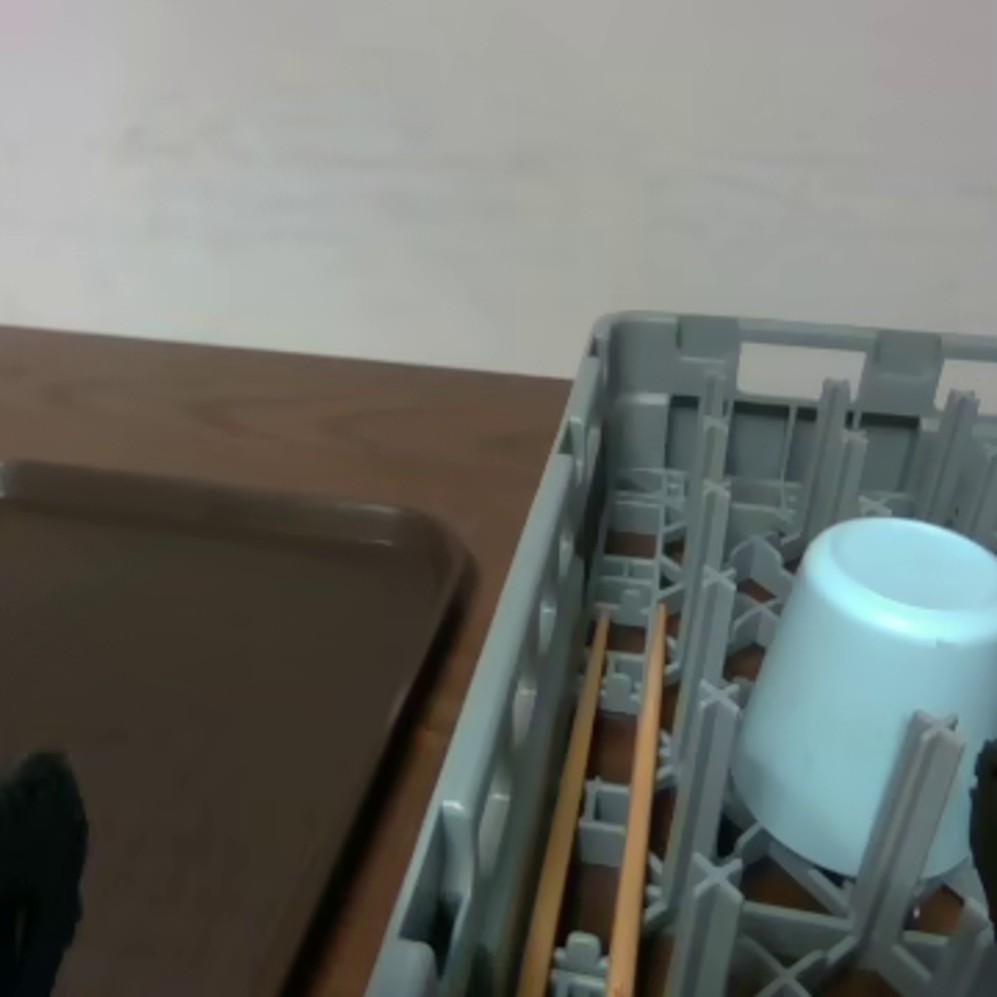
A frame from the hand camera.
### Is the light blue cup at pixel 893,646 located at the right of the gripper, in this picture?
Yes

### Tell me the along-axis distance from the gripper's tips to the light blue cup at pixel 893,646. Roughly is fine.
0.12 m

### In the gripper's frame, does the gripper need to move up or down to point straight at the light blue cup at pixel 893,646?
Down

